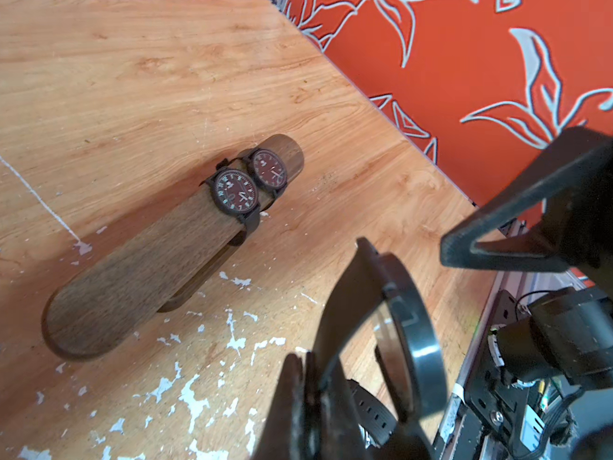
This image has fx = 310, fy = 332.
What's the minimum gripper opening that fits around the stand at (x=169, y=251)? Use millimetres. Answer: about 50mm
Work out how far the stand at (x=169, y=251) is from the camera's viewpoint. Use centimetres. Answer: about 22.7cm
